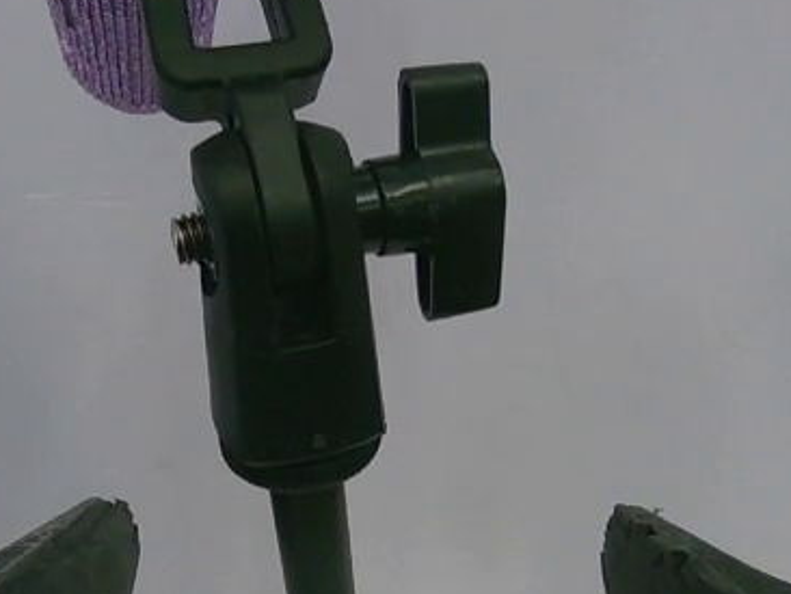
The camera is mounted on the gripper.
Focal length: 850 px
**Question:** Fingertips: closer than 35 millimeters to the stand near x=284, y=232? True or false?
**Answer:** false

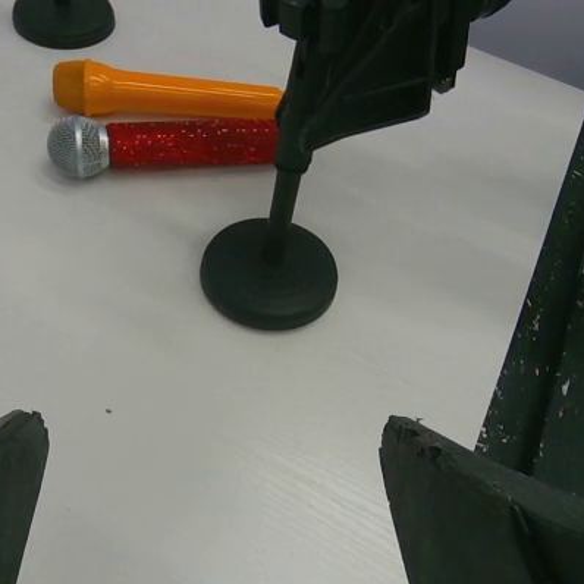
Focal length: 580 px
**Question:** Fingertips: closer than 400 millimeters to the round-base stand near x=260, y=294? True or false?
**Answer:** true

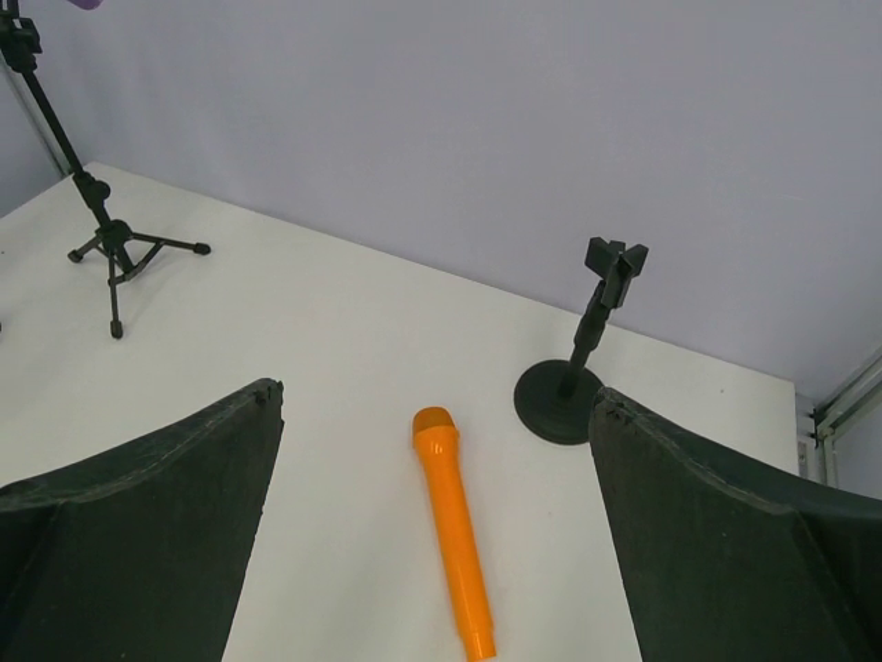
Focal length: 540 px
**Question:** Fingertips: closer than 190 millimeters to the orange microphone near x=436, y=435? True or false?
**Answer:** false

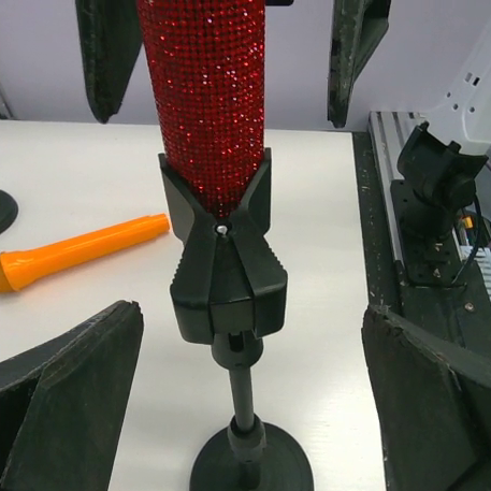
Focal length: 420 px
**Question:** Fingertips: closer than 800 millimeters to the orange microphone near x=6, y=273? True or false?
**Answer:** true

